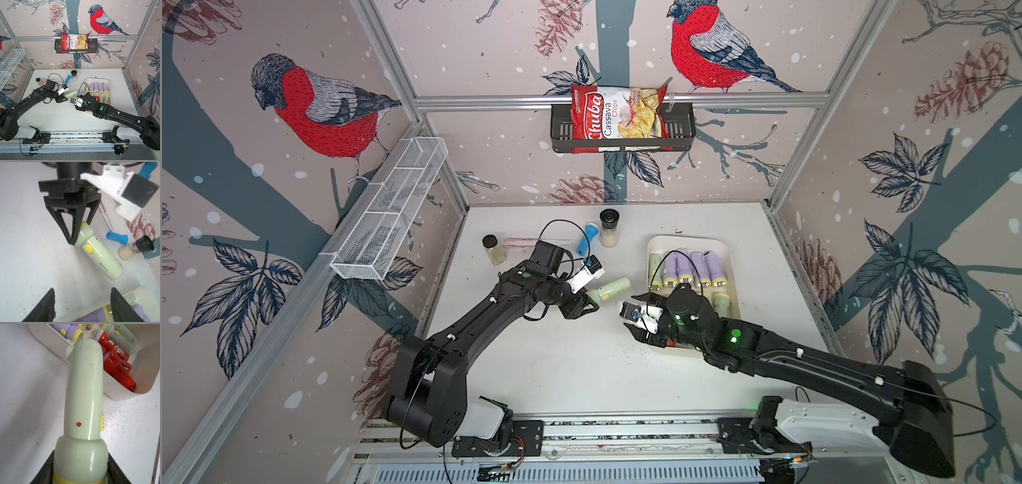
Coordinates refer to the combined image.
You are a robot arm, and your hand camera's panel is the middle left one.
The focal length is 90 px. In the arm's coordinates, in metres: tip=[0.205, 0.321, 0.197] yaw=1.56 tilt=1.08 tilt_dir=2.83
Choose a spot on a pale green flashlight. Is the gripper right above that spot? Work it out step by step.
Pale green flashlight: at (101, 257)
Where the gripper would land: (48, 296)
Error right in the image ≈ 0.052 m
Error up in the image ≈ 0.056 m
Image right, in the arm's axes = (cos(yaw), sin(yaw)) = (cos(1.56), sin(1.56)) = (0.011, 1.000)
Image up, in the arm's axes = (-sin(yaw), cos(yaw)) = (-1.000, 0.011)
Move = error right * image right + error up * image up = 0.052 * (0.011, 1.000) + 0.056 * (-1.000, 0.011) = (-0.055, 0.053) m
Target = tip + move = (0.205, 0.321) + (-0.055, 0.053) = (0.150, 0.374) m
Distance to move = sqrt((-0.055)^2 + 0.053^2) = 0.076 m
Lined up (within 0.02 m)? 0.076 >= 0.02, so no
